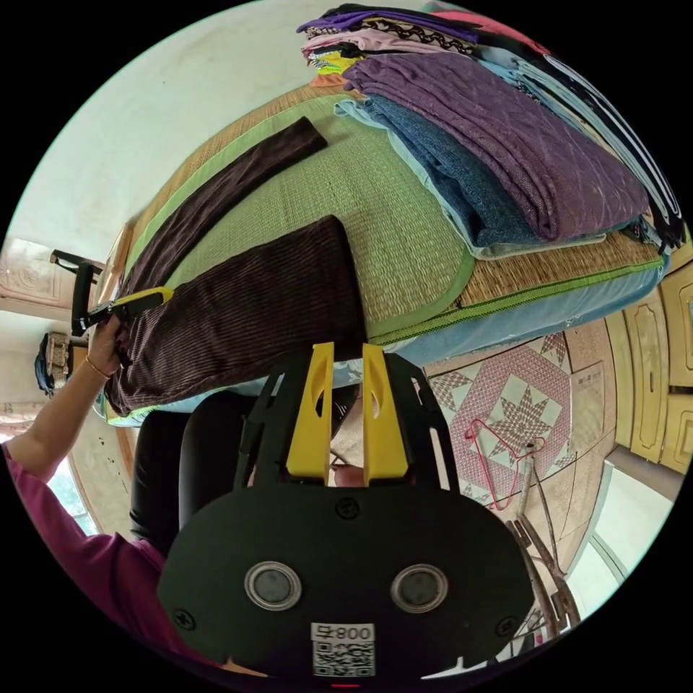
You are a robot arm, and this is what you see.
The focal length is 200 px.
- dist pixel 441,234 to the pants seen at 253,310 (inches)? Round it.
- The distance is about 15 inches.
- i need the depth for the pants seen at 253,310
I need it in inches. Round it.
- Approximately 16 inches.
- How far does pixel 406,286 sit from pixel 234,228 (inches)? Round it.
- Straight line: 20 inches.
